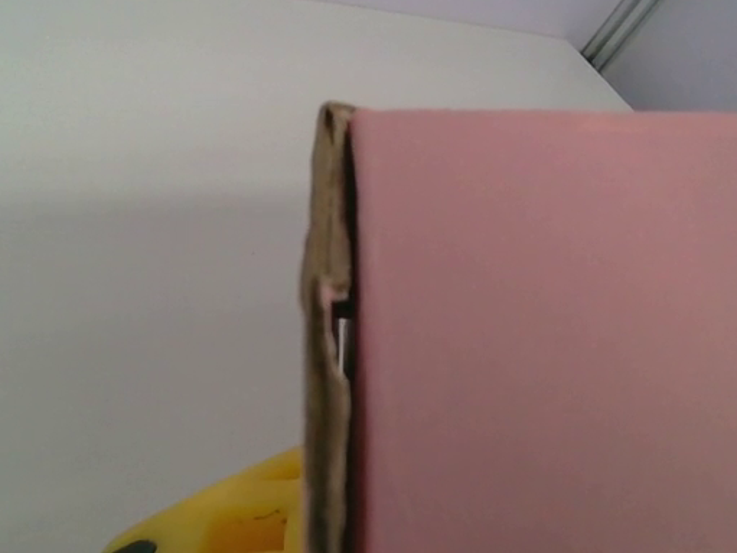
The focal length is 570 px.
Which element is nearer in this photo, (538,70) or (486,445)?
(486,445)

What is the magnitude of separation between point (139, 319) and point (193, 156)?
124mm

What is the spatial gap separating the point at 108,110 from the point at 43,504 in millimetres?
232

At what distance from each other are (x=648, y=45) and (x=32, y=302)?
2.541 feet

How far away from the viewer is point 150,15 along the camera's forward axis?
0.409 m

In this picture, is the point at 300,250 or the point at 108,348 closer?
the point at 108,348

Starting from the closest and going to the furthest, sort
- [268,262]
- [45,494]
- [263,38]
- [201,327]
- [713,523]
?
[713,523] → [45,494] → [201,327] → [268,262] → [263,38]

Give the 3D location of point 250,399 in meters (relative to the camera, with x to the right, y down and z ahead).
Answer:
(-0.055, 0.057, 0.260)

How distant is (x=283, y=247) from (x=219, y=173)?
0.208 ft

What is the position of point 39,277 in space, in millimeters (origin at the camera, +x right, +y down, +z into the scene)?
(-152, 1, 249)

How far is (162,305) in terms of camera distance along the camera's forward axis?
0.883 feet

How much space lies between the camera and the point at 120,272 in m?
0.270

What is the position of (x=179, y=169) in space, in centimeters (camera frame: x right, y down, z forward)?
(-11.2, -6.3, 32.7)

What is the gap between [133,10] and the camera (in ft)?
1.325

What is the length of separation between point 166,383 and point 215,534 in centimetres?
19.3

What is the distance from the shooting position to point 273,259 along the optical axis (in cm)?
31.8

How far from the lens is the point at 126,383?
23.8cm

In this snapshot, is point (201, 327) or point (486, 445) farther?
point (201, 327)

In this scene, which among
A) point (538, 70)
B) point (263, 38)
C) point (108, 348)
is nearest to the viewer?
point (108, 348)

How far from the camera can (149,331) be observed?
0.845 ft

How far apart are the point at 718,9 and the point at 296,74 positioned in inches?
21.17

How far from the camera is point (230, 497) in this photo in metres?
0.073

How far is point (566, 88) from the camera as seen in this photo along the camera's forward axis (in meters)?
0.663
